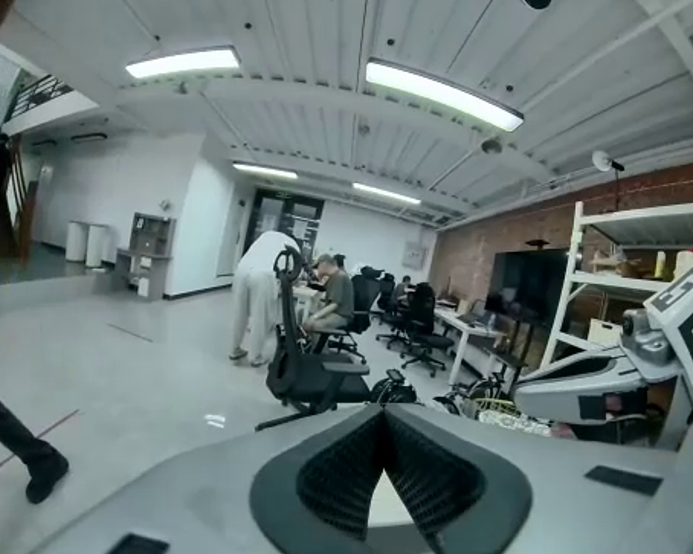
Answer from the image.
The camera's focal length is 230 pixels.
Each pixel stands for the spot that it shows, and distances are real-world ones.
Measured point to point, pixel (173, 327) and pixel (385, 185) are 3.8 m apart.
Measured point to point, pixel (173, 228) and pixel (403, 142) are 3.5 m apart.
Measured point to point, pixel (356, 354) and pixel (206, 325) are 1.9 m apart.
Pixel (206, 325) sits 2.7 m from the camera.
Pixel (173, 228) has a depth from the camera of 3.1 m.
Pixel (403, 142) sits 2.7 m from the camera.
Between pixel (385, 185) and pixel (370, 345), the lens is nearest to pixel (370, 345).
